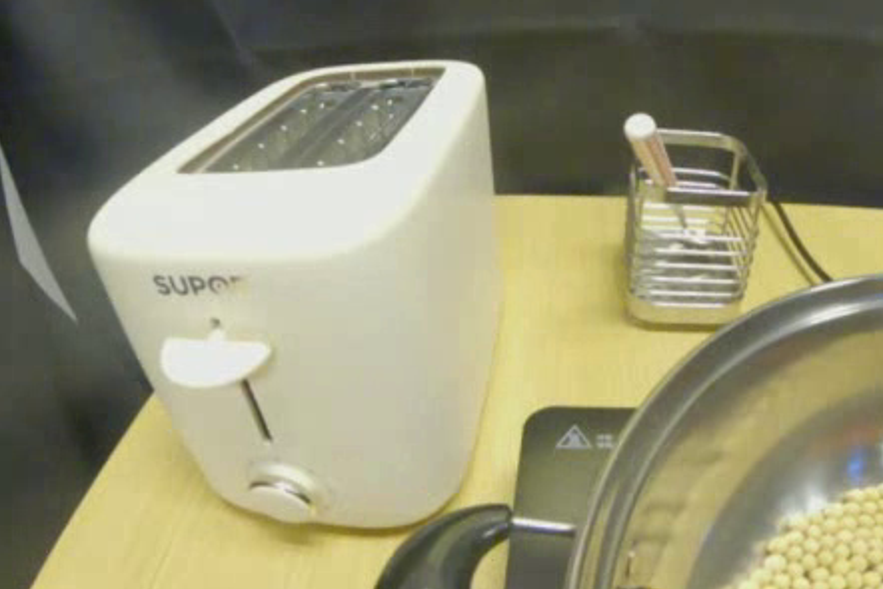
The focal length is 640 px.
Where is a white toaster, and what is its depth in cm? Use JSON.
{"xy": [296, 242], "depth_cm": 17.4}
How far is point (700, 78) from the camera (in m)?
0.54
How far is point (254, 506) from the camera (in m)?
0.25
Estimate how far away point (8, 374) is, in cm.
46.2
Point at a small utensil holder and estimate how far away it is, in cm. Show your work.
Position in the image: (688, 222)
Endpoints: (627, 223), (756, 234)
Apparent span = √((756 − 627)² + (234 − 223)²) = 129 px
Real span ≈ 8.3 cm
Distance = focal length × real span ÷ apparent span = 640 × 8.3 ÷ 129 = 41.2 cm
